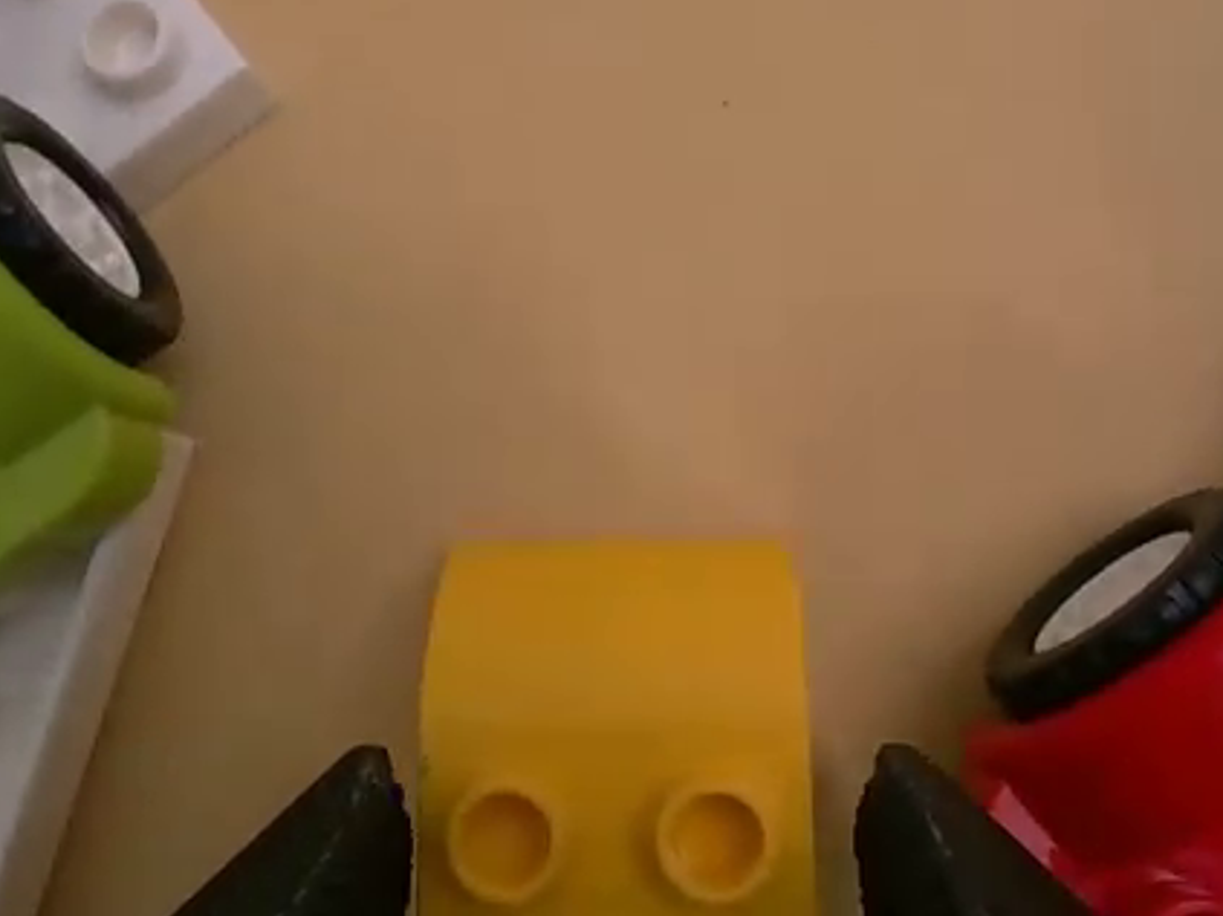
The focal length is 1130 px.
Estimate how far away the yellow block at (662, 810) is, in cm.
8.6
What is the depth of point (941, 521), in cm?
11.2
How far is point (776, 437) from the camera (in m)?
0.114
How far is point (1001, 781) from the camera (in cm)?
9.1
